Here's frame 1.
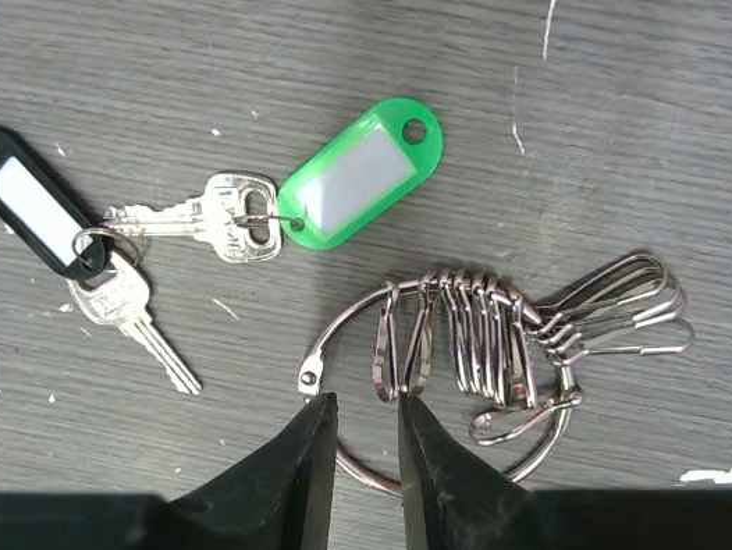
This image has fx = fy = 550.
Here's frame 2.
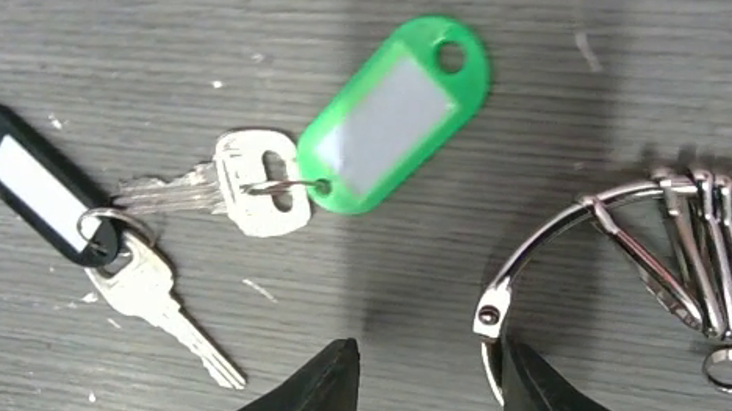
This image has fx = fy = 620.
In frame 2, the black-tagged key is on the left.
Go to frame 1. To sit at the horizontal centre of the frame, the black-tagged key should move right.
